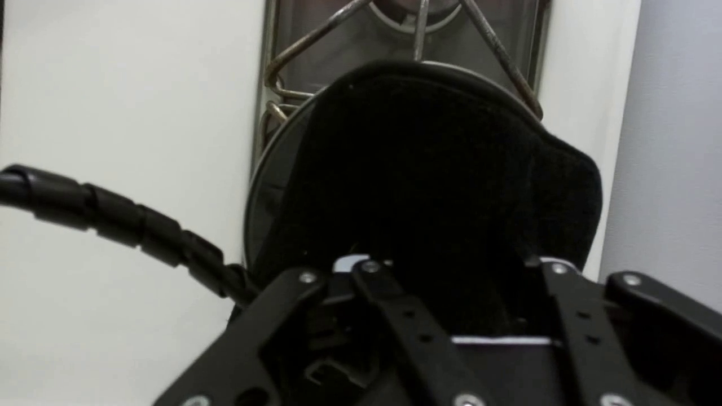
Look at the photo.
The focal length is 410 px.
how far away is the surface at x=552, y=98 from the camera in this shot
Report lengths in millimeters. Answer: 333mm
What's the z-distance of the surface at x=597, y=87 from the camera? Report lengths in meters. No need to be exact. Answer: 0.33m
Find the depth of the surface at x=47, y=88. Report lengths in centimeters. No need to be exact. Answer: 29cm
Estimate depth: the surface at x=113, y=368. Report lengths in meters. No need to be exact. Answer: 0.31m
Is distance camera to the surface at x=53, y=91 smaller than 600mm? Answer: Yes
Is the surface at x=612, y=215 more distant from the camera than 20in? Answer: No
